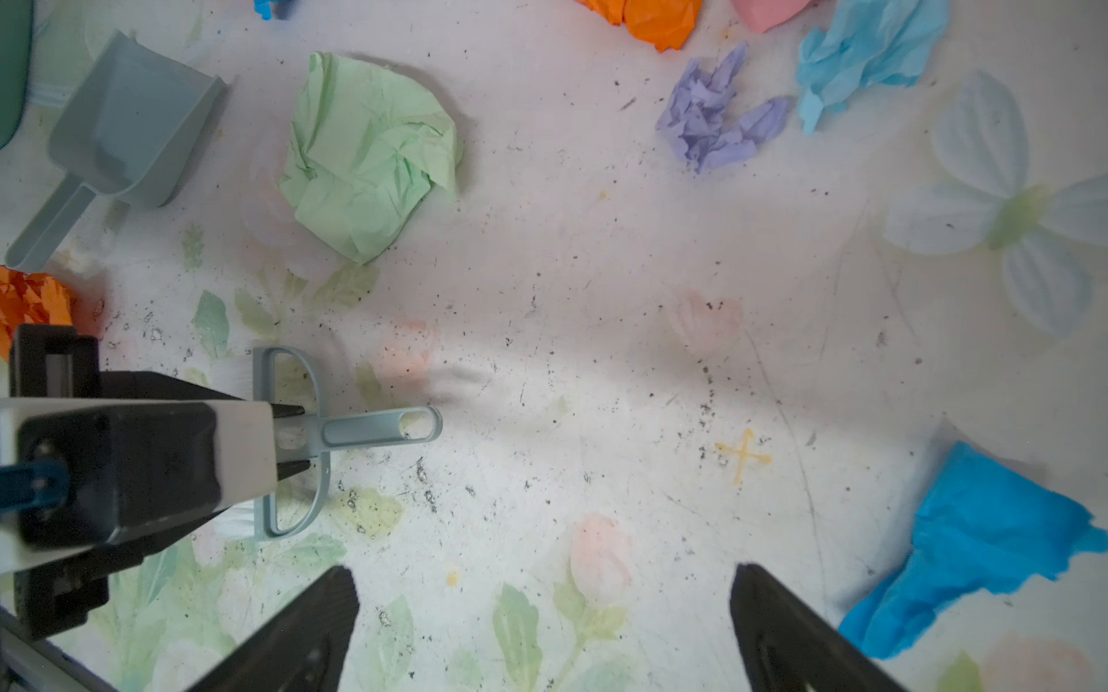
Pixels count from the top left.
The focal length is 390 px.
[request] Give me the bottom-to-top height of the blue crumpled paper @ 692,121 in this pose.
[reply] It's 33 millimeters tall.
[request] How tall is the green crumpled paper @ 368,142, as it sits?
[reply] I'd say 28 millimeters.
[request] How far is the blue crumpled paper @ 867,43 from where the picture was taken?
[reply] 176 millimeters or so.
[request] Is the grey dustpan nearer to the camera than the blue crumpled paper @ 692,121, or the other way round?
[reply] The blue crumpled paper, I think.
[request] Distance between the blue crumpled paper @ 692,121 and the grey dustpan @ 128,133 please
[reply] That's roughly 437 millimeters.
